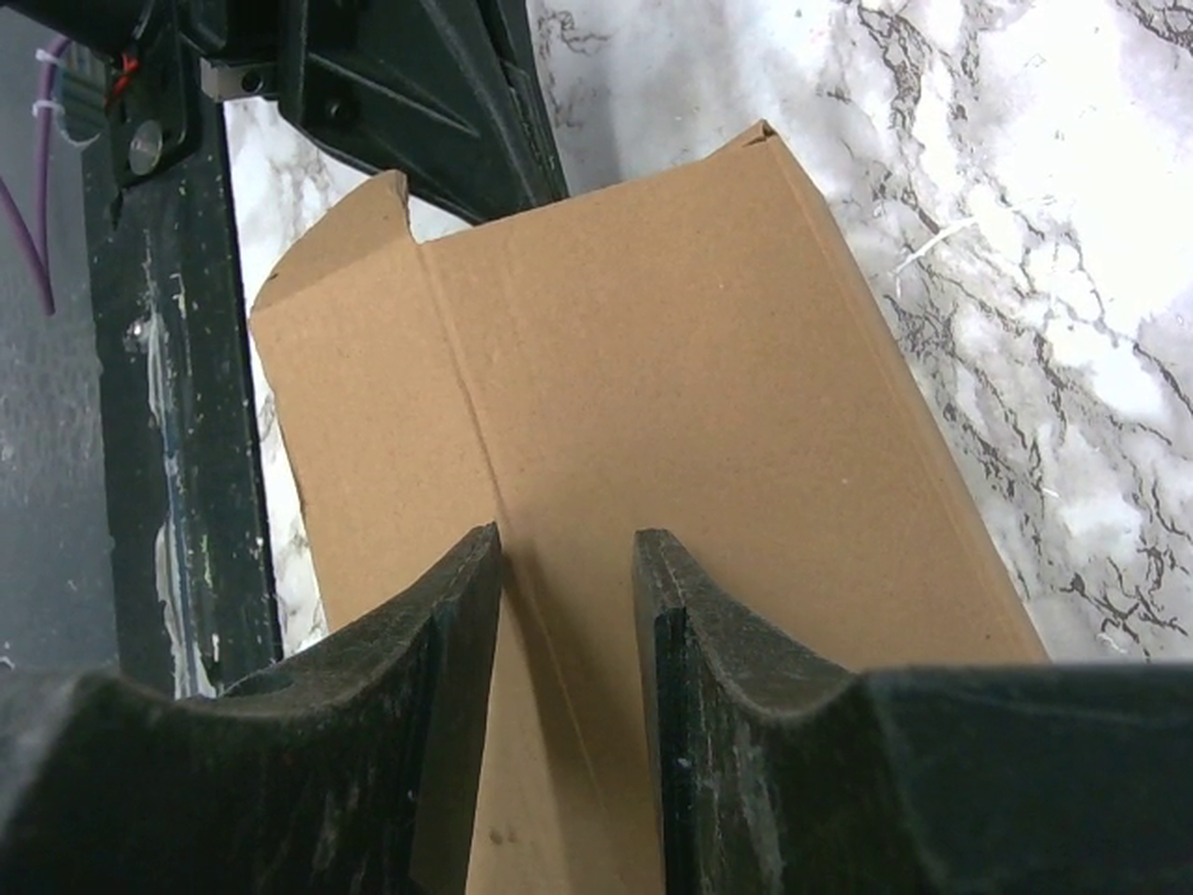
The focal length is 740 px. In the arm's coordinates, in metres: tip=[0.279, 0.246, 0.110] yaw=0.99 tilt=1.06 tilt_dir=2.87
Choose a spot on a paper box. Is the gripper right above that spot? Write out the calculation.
Paper box: at (670, 371)
Spot straight below the gripper: (578, 540)
Offset right in the image ≈ 0.015 m
Offset up in the image ≈ 0.037 m
Image right, in the arm's axes = (cos(yaw), sin(yaw)) = (cos(0.99), sin(0.99)) = (0.549, 0.836)
Image up, in the arm's axes = (-sin(yaw), cos(yaw)) = (-0.836, 0.549)
Move = offset right × image right + offset up × image up = 0.015 × (0.549, 0.836) + 0.037 × (-0.836, 0.549) = (-0.023, 0.033) m
Goal = tip + move = (0.279, 0.246) + (-0.023, 0.033) = (0.256, 0.279) m
Length of the move = √((-0.023)² + 0.033²) = 0.040 m
Lined up (within 0.02 m)? 0.040 ≥ 0.02, so no
